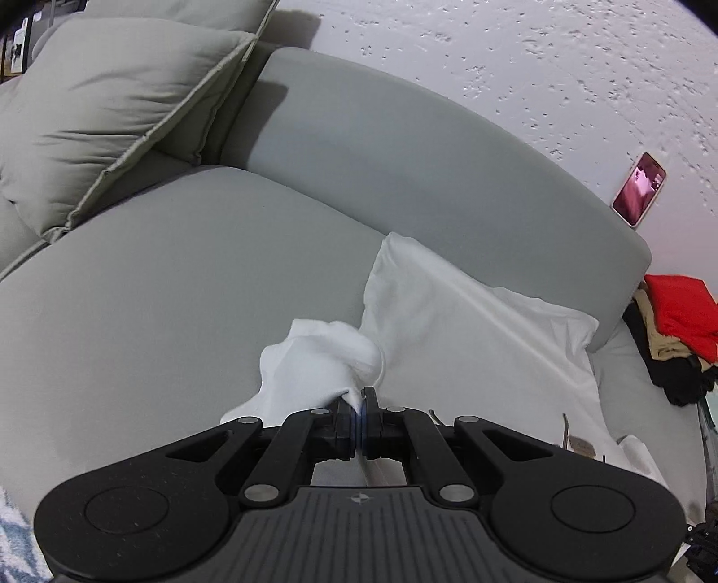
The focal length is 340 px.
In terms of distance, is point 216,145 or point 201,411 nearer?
point 201,411

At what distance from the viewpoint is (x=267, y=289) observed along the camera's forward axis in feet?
1.234

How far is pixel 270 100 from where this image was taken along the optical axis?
526 mm

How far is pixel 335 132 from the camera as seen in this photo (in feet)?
1.709

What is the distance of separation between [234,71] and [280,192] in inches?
10.76

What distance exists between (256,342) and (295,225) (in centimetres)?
22.4

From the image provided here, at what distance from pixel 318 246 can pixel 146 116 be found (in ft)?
1.149

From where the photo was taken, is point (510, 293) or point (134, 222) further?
point (510, 293)

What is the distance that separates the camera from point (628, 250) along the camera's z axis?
0.459 m

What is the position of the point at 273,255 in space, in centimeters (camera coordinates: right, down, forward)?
(-11.1, -7.9, 41.9)

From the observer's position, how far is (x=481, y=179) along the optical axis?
0.490 m

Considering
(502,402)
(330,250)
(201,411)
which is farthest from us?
(330,250)

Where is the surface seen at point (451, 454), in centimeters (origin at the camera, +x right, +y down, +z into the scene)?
(2.3, 3.4, 7.6)

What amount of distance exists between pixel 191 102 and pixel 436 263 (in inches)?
18.92

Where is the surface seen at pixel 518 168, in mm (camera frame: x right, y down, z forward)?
(261, -244, 470)

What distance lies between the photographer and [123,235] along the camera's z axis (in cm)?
35.4

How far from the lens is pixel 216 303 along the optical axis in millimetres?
339

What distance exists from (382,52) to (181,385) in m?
0.683

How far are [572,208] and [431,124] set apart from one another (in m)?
0.277

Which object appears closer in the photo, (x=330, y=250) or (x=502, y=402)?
(x=502, y=402)

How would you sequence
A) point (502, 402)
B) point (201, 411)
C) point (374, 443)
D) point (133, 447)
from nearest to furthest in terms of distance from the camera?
point (374, 443), point (133, 447), point (201, 411), point (502, 402)

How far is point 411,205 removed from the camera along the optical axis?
0.530m

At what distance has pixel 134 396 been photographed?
9.35 inches
